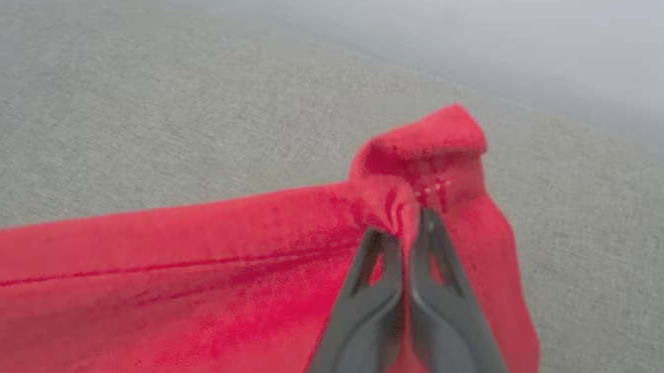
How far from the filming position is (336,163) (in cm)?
31.9

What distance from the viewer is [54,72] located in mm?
381

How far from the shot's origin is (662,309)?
25.3 centimetres

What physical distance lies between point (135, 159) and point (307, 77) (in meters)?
0.13

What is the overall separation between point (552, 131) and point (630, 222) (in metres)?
0.08

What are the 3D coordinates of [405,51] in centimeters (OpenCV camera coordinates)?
(8.2, -15.0, 53.4)

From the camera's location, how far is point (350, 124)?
33.9 cm

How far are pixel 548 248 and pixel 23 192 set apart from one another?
1.056ft

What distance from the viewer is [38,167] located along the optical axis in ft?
1.09

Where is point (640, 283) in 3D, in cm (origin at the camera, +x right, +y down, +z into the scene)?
(18.1, 5.7, 26.2)

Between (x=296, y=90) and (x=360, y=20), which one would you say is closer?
(x=296, y=90)

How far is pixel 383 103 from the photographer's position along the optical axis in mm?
351

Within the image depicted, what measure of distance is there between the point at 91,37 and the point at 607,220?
402 mm

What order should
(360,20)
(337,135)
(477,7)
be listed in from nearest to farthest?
1. (337,135)
2. (477,7)
3. (360,20)

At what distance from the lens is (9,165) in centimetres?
33.5

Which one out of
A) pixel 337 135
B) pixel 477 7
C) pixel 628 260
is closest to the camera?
pixel 628 260

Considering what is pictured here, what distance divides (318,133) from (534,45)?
0.26 metres

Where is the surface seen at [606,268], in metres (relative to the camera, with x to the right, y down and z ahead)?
(0.163, 0.049, 0.269)

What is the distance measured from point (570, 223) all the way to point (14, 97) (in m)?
0.39

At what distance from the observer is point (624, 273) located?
0.27 meters

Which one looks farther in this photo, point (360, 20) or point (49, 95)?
point (360, 20)

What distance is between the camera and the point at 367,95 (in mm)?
357
